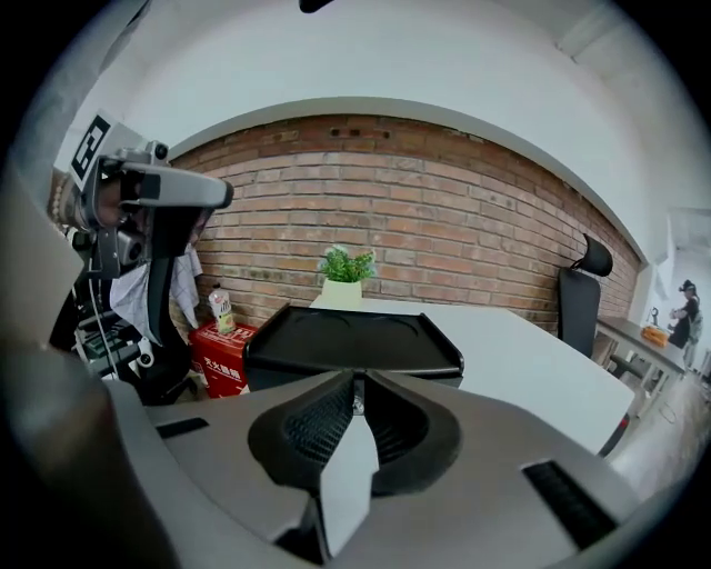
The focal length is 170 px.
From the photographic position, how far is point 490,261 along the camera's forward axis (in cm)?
60.5

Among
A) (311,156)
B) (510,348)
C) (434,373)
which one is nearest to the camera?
(434,373)

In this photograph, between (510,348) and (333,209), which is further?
(333,209)

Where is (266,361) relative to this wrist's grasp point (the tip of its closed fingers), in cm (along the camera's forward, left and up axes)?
(5.2, 9.4, -2.8)

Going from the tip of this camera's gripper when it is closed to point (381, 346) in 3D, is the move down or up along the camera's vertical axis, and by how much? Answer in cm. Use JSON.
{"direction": "down", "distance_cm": 2.5}

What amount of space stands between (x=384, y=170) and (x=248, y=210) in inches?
23.30

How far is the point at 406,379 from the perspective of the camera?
89mm

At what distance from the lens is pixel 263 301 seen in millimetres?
713

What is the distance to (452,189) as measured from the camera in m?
0.549

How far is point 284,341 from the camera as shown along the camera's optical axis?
197 millimetres

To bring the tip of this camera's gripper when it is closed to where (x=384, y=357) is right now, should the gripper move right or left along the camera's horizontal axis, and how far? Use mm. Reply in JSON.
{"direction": "right", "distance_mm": 37}

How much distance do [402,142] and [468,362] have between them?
752 millimetres

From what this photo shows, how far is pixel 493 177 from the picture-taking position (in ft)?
1.691

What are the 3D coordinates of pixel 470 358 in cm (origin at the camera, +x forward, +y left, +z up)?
(32.0, -25.0, -16.2)

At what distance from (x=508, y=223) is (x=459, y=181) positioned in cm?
28.8

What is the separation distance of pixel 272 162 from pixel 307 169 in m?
0.168

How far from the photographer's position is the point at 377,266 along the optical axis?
0.643 metres

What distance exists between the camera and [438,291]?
652mm

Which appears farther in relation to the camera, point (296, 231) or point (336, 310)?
point (296, 231)

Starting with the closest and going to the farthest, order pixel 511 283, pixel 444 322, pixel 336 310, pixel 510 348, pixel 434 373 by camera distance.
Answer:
pixel 434 373 < pixel 336 310 < pixel 510 348 < pixel 444 322 < pixel 511 283

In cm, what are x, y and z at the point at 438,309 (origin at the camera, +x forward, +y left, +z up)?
(59.6, -29.7, -8.7)

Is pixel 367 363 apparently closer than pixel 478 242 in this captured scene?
Yes

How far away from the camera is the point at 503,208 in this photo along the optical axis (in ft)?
1.785

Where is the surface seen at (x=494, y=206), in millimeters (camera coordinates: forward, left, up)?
(546, -565, 335)

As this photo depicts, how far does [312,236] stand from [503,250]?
81.2 cm

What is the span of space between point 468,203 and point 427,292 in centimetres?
39.9

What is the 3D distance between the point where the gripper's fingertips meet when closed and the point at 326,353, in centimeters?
9.1
